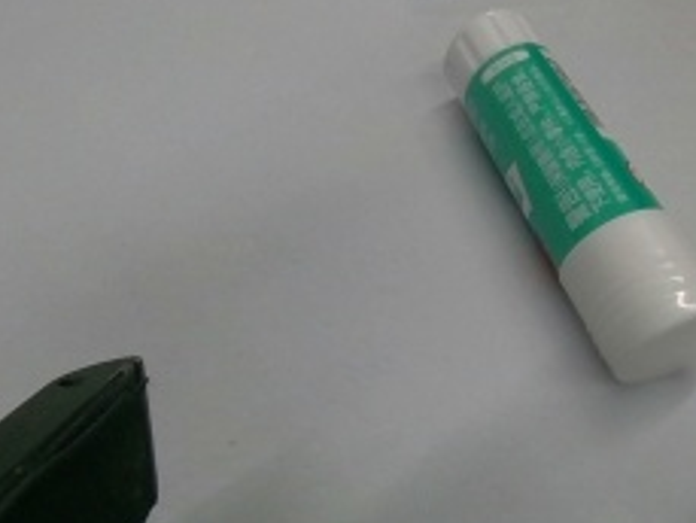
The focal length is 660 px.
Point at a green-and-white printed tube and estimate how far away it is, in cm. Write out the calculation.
Location: (658, 314)
Opposite edges: (530, 227), (625, 161)
Apparent size = √((625 - 530)² + (227 - 161)²) = 116 px
Real size ≈ 2.3 cm
Depth = focal length · real size / apparent size = 660 · 2.3 / 116 = 13.1 cm
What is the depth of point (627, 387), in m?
0.140
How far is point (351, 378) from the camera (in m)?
0.139
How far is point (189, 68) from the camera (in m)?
0.187
